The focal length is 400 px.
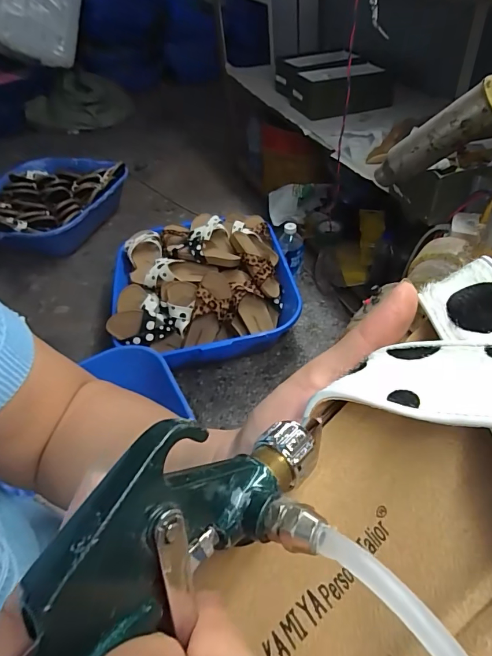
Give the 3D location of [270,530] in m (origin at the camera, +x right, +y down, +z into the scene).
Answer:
(0.008, 0.052, 0.110)

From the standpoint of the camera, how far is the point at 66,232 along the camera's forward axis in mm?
1650

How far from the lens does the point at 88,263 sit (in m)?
1.65

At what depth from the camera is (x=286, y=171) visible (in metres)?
1.67

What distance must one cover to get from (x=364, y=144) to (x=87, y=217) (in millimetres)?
1115

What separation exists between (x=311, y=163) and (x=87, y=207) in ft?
2.92

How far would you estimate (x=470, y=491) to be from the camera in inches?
4.72

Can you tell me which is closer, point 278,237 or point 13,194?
point 278,237

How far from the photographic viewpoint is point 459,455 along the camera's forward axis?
12.8 centimetres

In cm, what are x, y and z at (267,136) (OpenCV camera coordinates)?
(10.5, -81.8, 166.2)

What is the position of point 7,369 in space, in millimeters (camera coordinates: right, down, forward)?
(-137, 22, 264)

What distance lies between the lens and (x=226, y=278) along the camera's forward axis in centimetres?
118.4

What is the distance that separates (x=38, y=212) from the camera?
162.3 cm

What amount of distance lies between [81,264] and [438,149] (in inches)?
55.85

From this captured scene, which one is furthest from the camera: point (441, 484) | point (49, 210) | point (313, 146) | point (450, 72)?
point (49, 210)

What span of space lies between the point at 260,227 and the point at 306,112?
39.4 centimetres

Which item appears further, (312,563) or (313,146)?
(313,146)

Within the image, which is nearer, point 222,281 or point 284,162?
point 222,281

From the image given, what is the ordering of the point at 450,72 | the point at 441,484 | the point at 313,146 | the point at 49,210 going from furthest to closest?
the point at 49,210, the point at 313,146, the point at 450,72, the point at 441,484

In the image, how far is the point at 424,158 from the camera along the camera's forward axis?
1.746 ft

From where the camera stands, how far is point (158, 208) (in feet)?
6.13

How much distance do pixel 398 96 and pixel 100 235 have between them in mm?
1277

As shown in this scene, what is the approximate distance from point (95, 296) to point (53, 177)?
0.64m
